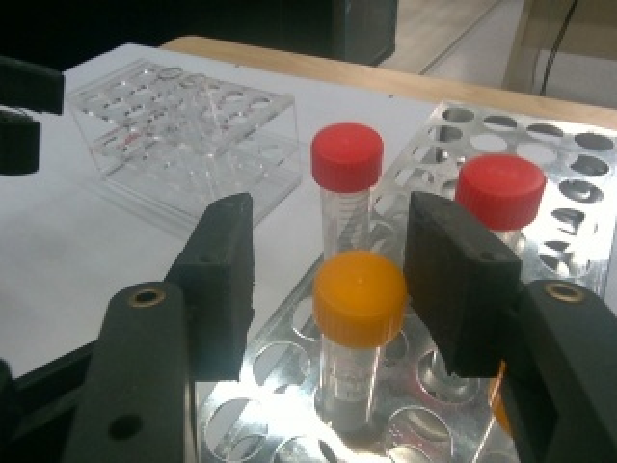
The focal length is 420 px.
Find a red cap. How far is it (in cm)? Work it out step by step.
Position in the image: (348, 145)
Opposite edges: (313, 158), (380, 158)
Size in pixels = 380 - 313 = 67 px
Actual size ≈ 1.9 cm
Distance from the camera = focal length · actual size / size in pixels = 420 · 1.9 / 67 = 11.9 cm
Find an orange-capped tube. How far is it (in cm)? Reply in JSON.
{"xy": [359, 288], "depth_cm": 9.2}
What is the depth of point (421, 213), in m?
0.090
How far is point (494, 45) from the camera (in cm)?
229.4
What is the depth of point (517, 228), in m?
0.107
